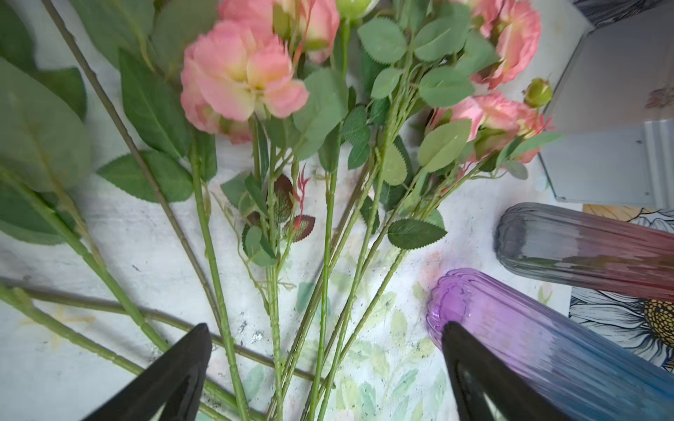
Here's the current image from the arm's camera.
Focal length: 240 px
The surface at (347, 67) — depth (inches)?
roughly 7.9 in

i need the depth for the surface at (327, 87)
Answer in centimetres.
roughly 15.2 cm

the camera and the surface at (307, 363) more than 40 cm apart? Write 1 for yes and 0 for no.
0

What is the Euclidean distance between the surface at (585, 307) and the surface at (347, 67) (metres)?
roughly 0.743 m

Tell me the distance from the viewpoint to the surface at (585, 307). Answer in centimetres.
roughly 54.1 cm

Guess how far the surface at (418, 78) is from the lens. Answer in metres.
roughly 0.203 m

